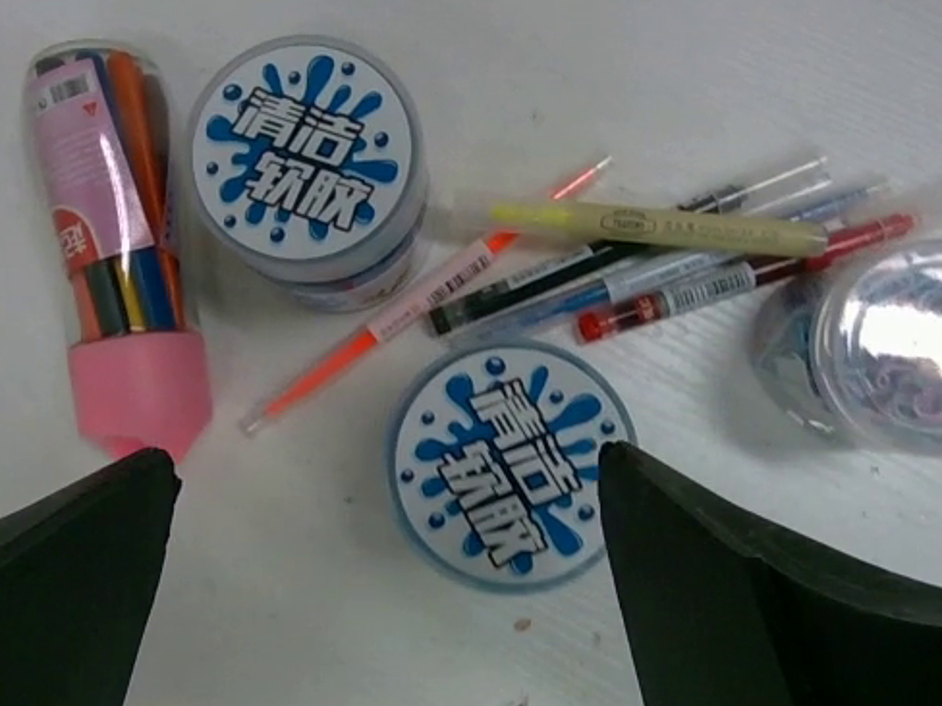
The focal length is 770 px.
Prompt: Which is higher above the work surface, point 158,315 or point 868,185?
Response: Point 158,315.

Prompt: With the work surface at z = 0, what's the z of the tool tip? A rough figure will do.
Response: 108 mm.

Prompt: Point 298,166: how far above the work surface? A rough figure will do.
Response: 68 mm.

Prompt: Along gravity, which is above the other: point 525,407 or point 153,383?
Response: Point 525,407.

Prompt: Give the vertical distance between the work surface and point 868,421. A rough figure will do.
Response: 44 mm.

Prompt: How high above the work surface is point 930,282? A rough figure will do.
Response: 45 mm.

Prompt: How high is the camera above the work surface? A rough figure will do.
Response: 258 mm.

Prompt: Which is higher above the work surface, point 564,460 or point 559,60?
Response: Point 564,460.

